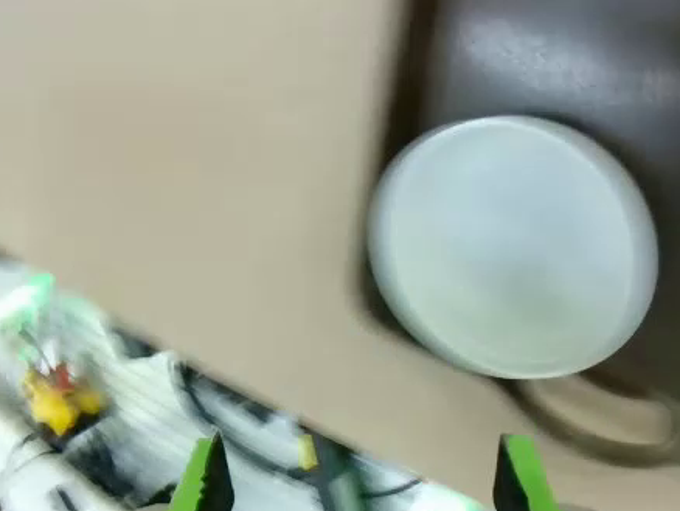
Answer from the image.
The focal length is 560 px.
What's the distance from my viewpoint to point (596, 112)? Approximately 0.231 m.
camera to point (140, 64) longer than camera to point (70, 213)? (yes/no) no
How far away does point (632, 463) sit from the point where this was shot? Estimated at 0.245 m.
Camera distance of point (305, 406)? It's 0.390 m away.
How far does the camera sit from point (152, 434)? 0.775 m.
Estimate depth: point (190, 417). Roughly 0.705 m from the viewpoint.
